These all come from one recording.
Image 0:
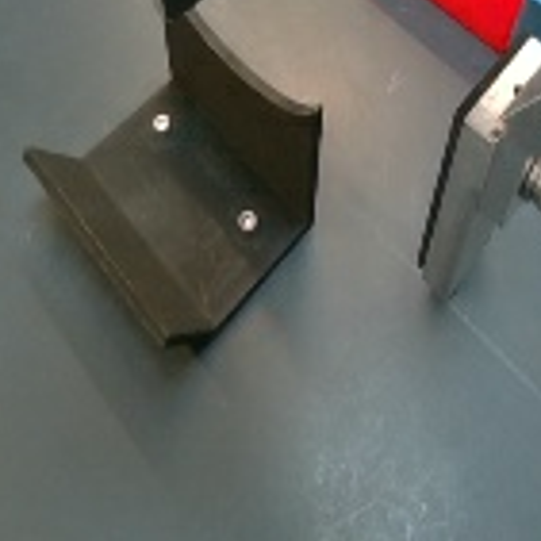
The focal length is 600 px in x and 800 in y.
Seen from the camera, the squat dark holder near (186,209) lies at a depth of 34 cm.
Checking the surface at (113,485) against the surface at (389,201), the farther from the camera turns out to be the surface at (389,201).
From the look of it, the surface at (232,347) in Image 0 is 32 cm from the camera.
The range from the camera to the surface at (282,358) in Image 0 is 31 cm.
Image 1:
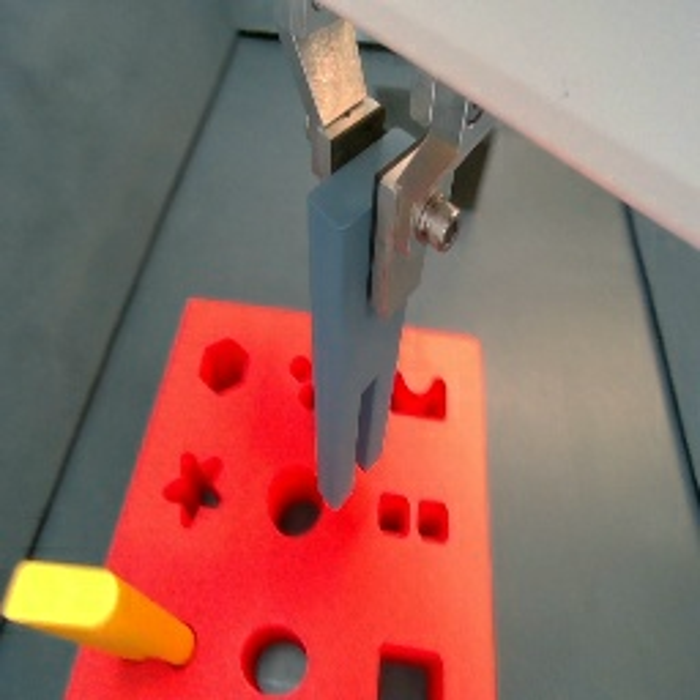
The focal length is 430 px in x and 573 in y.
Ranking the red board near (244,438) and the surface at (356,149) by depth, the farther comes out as the red board near (244,438).
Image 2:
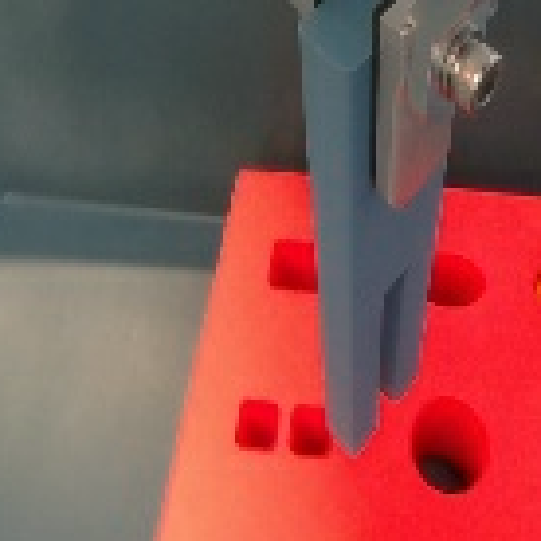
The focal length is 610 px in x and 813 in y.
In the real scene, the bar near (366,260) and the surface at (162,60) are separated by 23 cm, point to point.
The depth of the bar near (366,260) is 17 cm.
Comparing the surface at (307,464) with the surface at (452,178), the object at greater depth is the surface at (452,178).
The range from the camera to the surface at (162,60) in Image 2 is 36 cm.
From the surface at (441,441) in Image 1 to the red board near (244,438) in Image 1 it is 13 cm.
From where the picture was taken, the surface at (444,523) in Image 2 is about 25 cm away.
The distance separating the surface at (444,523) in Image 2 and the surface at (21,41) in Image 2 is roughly 31 cm.
